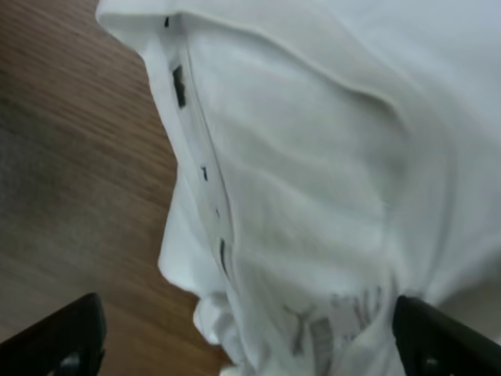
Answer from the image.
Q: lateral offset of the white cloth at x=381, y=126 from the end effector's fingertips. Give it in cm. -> 4.9 right
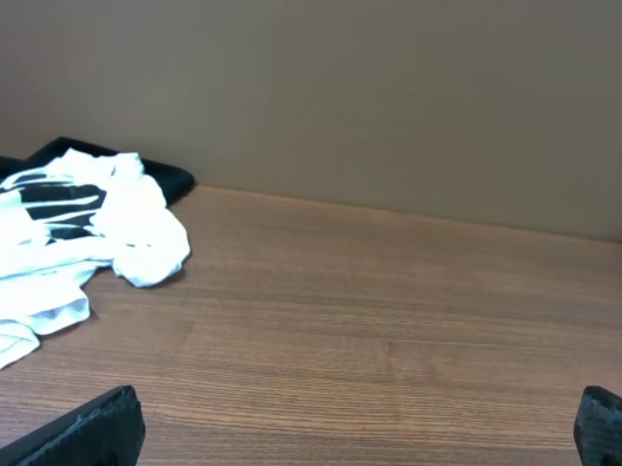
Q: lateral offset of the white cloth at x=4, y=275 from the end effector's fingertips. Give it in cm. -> 27.2 left
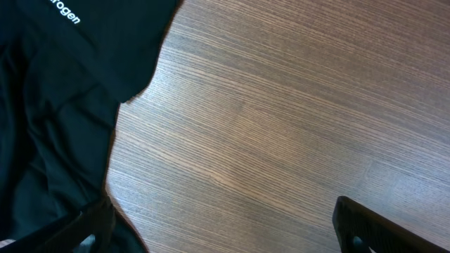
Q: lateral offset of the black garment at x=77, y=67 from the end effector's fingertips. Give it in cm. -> 16.2 left
